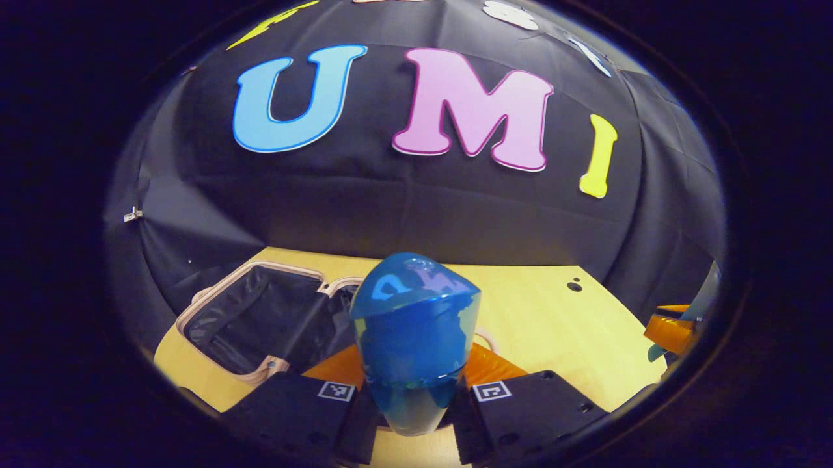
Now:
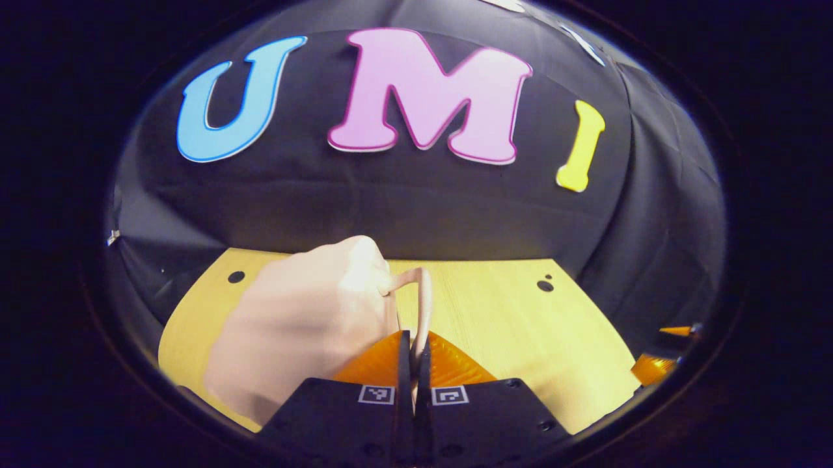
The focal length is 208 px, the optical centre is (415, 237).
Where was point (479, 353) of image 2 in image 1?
[503, 351]
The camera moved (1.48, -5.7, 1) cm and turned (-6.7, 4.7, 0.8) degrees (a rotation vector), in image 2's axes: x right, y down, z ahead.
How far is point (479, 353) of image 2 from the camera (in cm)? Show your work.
Same point in image 1: (503, 351)
Lens distortion: too large to triangulate
Depth by eye ≈ 33.3 cm
